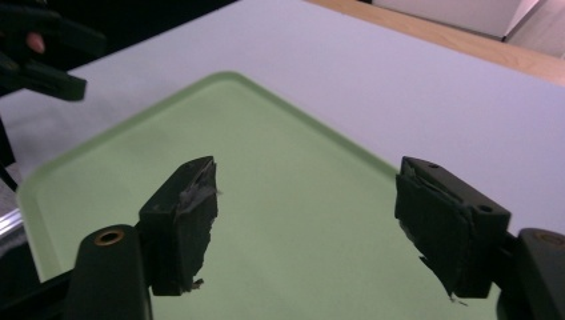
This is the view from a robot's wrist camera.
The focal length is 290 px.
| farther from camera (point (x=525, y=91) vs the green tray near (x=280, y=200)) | Point (x=525, y=91). |
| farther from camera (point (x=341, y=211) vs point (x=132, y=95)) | Point (x=132, y=95). |
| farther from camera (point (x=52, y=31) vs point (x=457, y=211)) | Point (x=52, y=31). |
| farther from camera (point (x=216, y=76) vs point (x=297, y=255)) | Point (x=216, y=76). |
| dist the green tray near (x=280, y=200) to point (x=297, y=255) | 52 millimetres. |
